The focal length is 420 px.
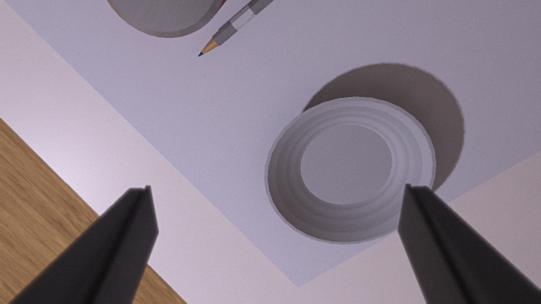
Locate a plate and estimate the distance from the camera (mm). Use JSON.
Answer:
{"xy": [347, 169], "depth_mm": 389}

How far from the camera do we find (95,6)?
329 millimetres

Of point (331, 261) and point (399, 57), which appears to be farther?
point (331, 261)

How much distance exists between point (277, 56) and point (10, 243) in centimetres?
142.9

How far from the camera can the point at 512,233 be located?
0.428 m

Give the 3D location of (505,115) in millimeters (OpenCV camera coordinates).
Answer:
(207, -32, 367)

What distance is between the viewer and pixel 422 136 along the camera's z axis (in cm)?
35.3

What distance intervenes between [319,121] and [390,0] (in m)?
0.110

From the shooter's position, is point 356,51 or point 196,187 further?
point 196,187

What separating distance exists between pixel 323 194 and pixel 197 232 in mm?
137

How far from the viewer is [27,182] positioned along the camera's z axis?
1.291 meters

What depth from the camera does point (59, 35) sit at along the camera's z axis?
340 mm

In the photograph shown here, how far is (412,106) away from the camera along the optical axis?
0.365 metres

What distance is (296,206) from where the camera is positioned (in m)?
0.397

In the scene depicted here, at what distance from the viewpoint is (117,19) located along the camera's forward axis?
0.334 m

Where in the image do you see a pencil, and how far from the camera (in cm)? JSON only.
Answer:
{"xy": [236, 24], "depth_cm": 32.5}

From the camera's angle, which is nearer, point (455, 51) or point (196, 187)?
point (455, 51)

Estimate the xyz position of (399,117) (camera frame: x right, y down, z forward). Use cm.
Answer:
(10.8, -2.9, 34.8)

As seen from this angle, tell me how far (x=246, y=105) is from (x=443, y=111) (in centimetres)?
17.3
